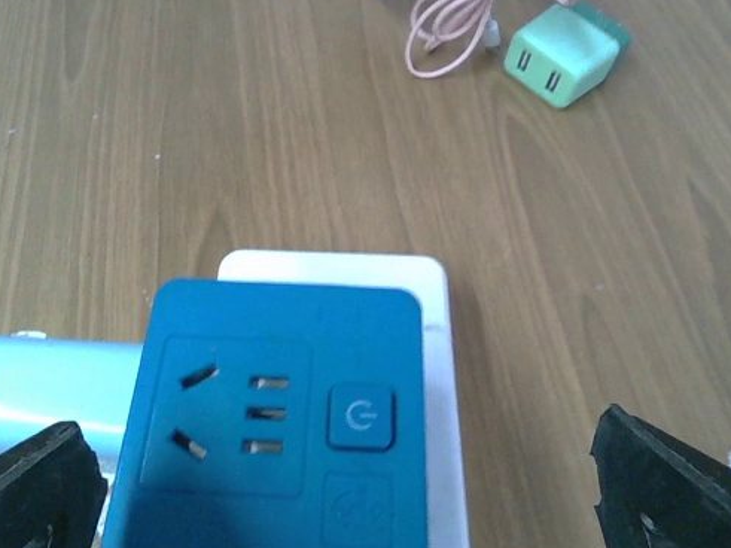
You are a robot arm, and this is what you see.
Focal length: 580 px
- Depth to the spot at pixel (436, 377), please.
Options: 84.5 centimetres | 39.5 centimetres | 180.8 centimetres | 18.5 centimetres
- 18.5 centimetres
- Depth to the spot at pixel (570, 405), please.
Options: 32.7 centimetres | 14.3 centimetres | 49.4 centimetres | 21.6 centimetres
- 21.6 centimetres
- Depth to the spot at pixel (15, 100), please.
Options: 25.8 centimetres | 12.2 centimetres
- 25.8 centimetres
